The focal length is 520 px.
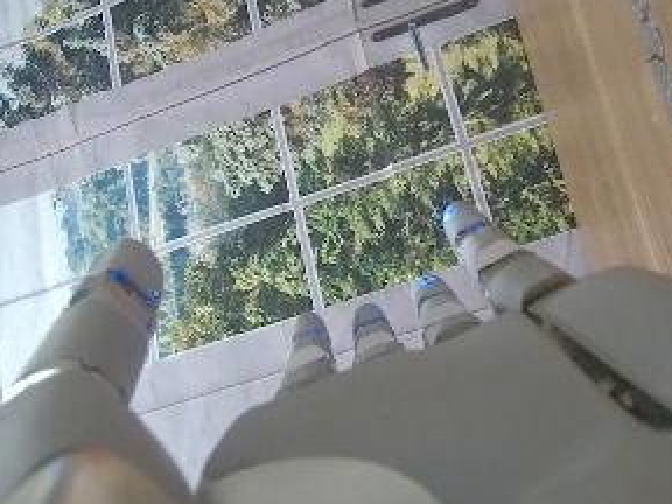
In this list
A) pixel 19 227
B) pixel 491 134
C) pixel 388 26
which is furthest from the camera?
pixel 19 227

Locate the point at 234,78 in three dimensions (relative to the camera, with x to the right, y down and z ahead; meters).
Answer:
(-0.123, -0.197, 0.645)

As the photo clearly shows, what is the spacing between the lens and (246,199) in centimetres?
61.3

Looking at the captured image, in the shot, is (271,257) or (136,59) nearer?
(271,257)

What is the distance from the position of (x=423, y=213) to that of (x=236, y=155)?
9.12 inches

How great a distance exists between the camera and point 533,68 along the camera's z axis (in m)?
0.542

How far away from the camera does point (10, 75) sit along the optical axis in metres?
0.730

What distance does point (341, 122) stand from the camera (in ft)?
1.970

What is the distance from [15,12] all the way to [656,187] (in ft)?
2.718

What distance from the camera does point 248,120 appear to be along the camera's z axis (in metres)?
0.629

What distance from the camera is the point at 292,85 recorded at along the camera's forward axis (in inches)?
24.52

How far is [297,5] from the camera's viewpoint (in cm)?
63.8

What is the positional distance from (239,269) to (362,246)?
144 millimetres

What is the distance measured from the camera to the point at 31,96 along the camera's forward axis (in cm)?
71.4

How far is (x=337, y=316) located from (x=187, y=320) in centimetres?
17.3

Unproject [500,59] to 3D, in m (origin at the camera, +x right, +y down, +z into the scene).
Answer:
(0.184, -0.197, 0.568)

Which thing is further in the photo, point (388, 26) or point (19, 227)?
point (19, 227)

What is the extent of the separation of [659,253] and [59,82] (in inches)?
28.33

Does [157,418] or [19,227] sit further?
[19,227]

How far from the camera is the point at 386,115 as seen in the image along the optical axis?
0.590 metres

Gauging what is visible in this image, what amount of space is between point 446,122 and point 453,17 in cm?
11.6

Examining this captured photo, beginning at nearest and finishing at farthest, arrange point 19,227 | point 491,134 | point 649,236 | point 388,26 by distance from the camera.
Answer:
point 649,236, point 491,134, point 388,26, point 19,227

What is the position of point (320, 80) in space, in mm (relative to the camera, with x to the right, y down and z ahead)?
(-16, -187, 615)
